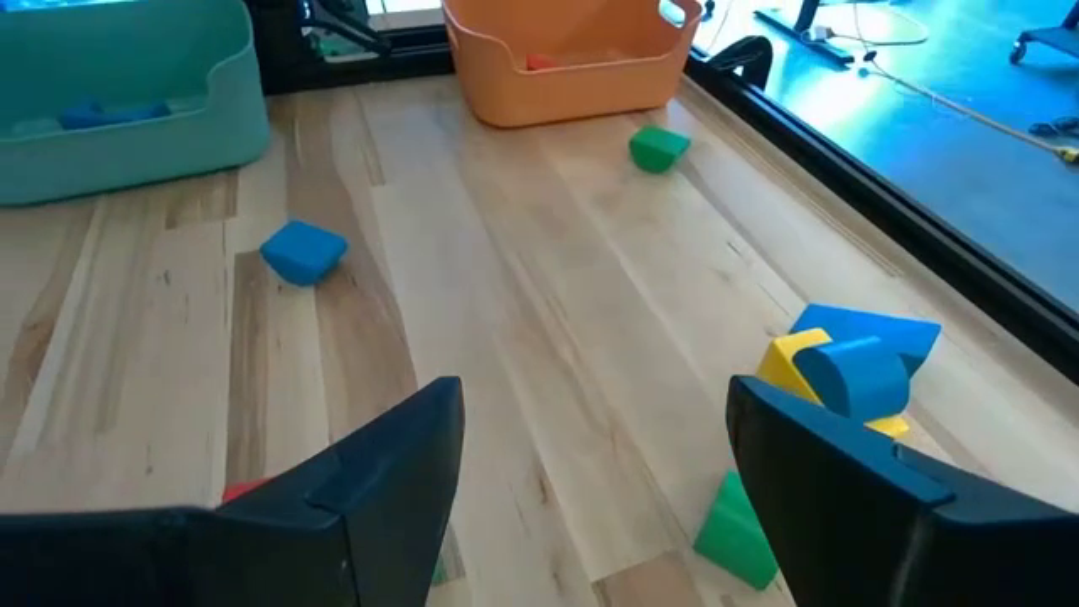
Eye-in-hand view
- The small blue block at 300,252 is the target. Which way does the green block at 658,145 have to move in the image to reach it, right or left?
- left
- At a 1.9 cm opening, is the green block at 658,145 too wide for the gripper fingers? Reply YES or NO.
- YES
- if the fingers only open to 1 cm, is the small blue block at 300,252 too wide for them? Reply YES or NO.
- YES
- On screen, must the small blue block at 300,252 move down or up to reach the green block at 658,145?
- up
